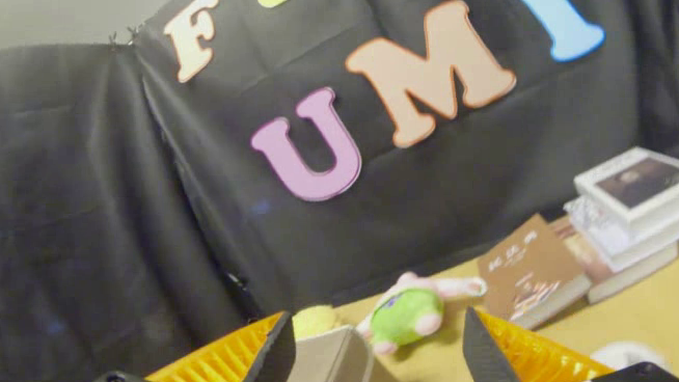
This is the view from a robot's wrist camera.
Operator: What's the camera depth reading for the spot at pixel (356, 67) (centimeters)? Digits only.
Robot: 86.9
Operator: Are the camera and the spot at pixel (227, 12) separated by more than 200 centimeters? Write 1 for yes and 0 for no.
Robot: 0
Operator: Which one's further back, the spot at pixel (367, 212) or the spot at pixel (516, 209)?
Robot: spot at pixel (367, 212)
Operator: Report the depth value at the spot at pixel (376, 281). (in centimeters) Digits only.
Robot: 103.6
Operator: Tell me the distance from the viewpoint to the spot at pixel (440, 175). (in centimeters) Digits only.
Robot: 89.9
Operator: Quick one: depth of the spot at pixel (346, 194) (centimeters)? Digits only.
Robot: 100.6
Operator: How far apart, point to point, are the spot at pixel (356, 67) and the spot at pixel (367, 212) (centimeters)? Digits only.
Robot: 47.5
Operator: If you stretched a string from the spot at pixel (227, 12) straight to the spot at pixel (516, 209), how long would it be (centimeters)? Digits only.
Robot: 114.7
